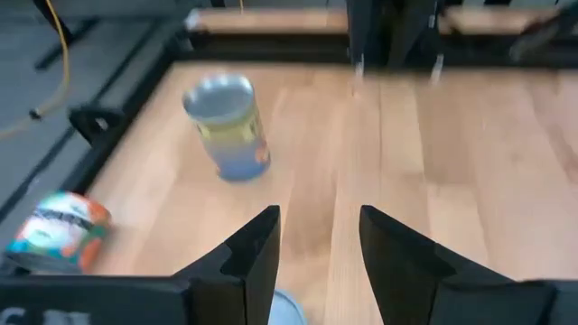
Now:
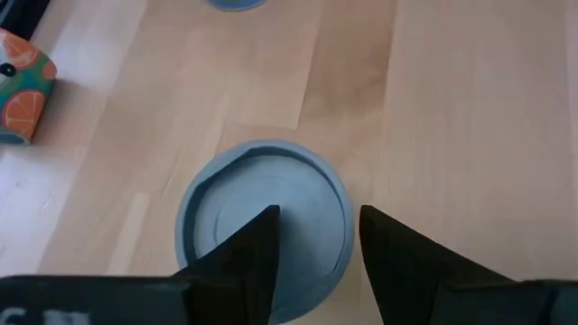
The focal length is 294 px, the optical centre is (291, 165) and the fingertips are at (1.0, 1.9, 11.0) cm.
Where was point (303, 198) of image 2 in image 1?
[282, 322]
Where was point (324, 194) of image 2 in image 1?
[292, 318]
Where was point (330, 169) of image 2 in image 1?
[296, 300]
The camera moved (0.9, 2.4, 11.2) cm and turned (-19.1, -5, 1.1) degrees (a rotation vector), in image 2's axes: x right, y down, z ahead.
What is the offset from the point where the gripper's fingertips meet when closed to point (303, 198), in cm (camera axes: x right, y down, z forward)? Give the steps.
Match in image 1: (282, 322)
Lens distortion: small, but the shift is too small to rely on once the turn is undone
Depth by eye ≈ 10.9 cm
Right of the camera = (x − centre x) × depth / focal length = (303 − 291) × 10.9 / 294 = 0.4 cm
Down from the camera = (y − centre y) × depth / focal length = (198 − 165) × 10.9 / 294 = 1.2 cm
From the fingertips = (right, down, depth) − fingertips = (0.4, 1.2, 10.9) − (1.0, 1.9, 11.0) = (-0.6, -0.7, -0.1) cm
If I closed now, would that point be between the fingertips? yes
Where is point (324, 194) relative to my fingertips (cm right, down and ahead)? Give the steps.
Match in image 1: (292, 318)
Lens distortion: small, but the shift is too small to rely on once the turn is undone
Depth by eye ≈ 10.8 cm
Right of the camera = (x − centre x) × depth / focal length = (324 − 291) × 10.8 / 294 = 1.2 cm
Down from the camera = (y − centre y) × depth / focal length = (194 − 165) × 10.8 / 294 = 1.1 cm
From the fingertips = (right, down, depth) − fingertips = (1.2, 1.1, 10.8) − (1.0, 1.9, 11.0) = (0.2, -0.8, -0.2) cm
If I closed now, would that point be between the fingertips? yes
